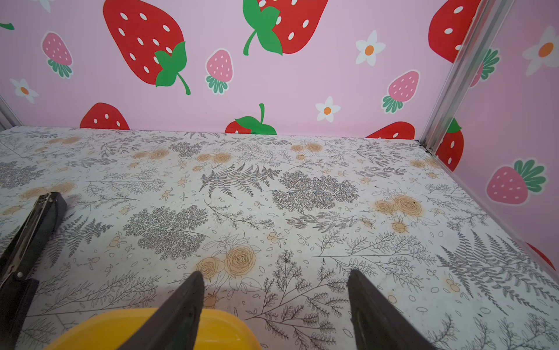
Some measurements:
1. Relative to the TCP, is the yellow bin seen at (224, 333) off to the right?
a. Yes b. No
b
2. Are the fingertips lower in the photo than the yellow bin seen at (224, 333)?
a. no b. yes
a
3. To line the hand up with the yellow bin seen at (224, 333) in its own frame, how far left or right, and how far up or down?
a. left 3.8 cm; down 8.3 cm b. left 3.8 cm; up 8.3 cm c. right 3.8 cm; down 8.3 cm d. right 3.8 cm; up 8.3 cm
a
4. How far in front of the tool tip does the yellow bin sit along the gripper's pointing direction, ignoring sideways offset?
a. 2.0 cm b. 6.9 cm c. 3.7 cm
a
